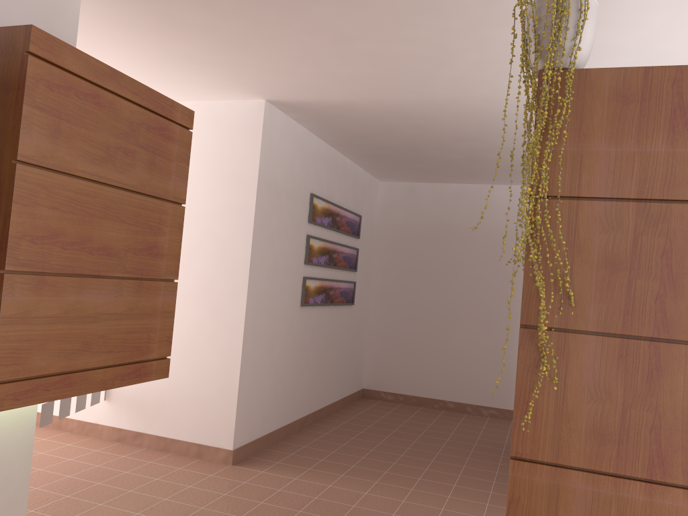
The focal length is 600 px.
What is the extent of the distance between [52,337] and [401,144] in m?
3.62

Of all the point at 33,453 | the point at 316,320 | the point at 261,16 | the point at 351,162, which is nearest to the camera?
the point at 261,16

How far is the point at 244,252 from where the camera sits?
13.4 feet

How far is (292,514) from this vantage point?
325cm

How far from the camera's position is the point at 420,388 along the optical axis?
21.8 feet

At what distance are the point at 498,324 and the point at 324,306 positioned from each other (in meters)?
2.09

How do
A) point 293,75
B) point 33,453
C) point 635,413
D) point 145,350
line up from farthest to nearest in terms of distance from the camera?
1. point 33,453
2. point 293,75
3. point 145,350
4. point 635,413

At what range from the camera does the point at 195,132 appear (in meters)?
4.28

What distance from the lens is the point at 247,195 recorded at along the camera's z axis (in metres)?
4.10

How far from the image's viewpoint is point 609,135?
178 centimetres

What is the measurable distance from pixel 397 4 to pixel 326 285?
3.22 m

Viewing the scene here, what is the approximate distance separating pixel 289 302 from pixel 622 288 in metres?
3.24

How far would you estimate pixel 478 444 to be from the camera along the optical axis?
513 centimetres

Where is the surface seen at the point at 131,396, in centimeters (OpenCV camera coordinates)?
(-154, 100, 430)

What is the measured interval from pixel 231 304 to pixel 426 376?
3.20 m

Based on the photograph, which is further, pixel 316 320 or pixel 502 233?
pixel 502 233

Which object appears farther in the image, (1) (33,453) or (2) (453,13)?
(1) (33,453)

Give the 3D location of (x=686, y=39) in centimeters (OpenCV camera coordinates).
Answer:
(153, -97, 266)

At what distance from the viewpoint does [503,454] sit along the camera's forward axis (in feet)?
16.0

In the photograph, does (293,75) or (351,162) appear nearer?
(293,75)

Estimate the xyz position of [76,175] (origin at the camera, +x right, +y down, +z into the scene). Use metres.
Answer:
(-0.92, -0.28, 2.06)

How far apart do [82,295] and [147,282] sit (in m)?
0.36

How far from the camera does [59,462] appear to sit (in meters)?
3.76
